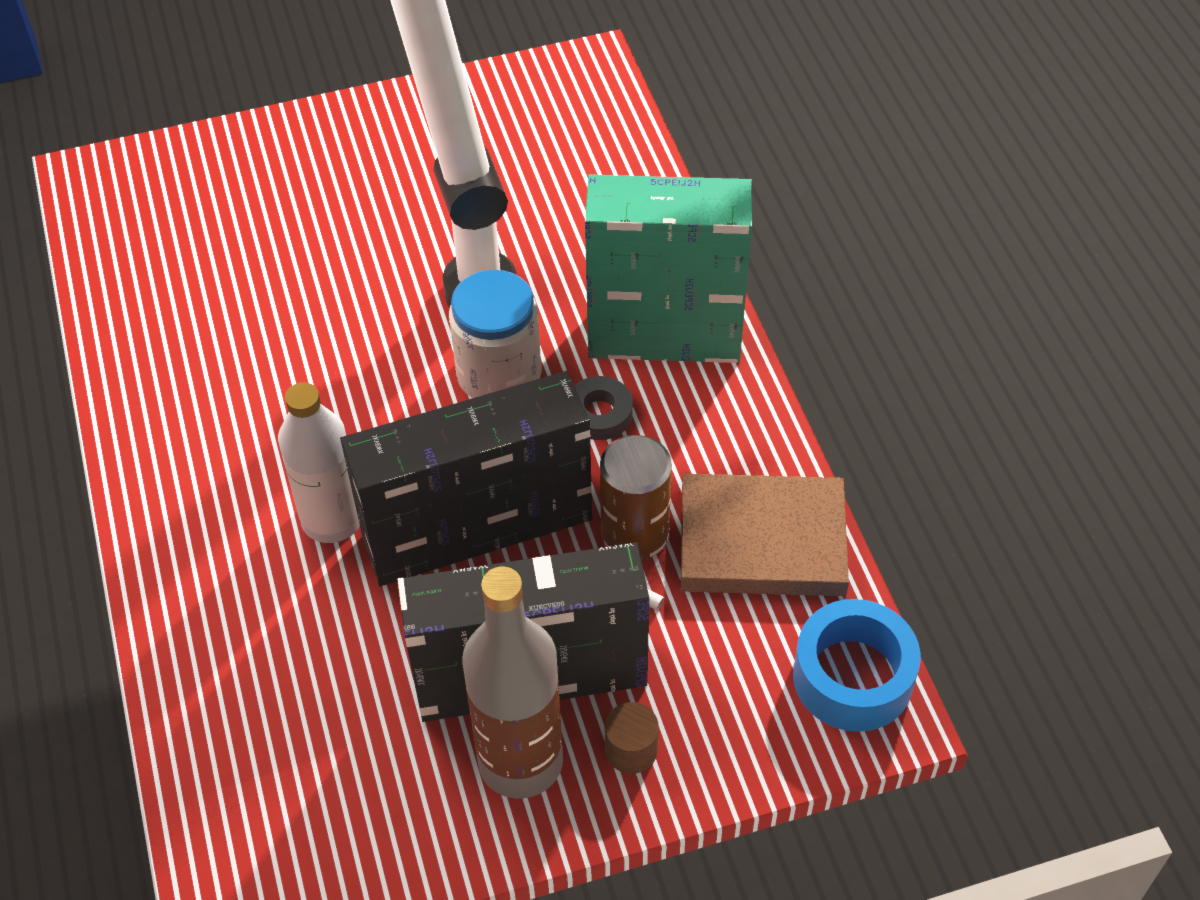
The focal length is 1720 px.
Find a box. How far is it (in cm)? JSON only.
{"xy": [558, 598], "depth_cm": 145.2}
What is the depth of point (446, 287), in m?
1.822
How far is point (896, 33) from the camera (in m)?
3.206
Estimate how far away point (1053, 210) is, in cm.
293.9
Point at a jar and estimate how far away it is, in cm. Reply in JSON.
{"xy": [494, 332], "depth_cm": 167.6}
